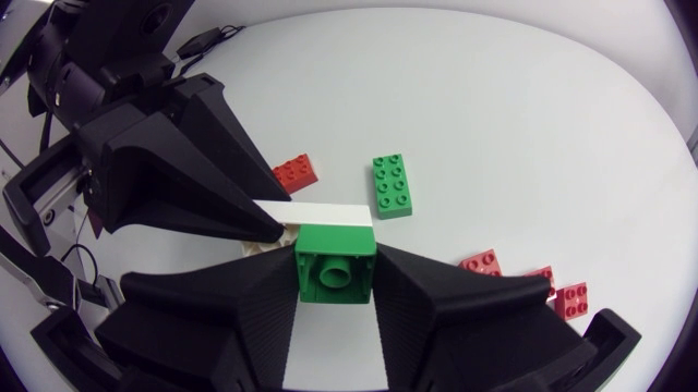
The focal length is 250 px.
[request] The green two-by-four brick at (392, 186) from the white brick at (317, 213), distance?
A: 133 millimetres
B: 643 millimetres
C: 225 millimetres
D: 380 millimetres
[reply] A: 133 millimetres
[request] Planning a pinch grasp on the green two-by-four brick at (392, 186): how wide is it?
A: 17 millimetres
B: 31 millimetres
[reply] B: 31 millimetres
[request] Which one is less deep in the scene, the green two-by-four brick at (392, 186) or the white brick at (317, 213)?
A: the white brick
B: the green two-by-four brick
[reply] A: the white brick
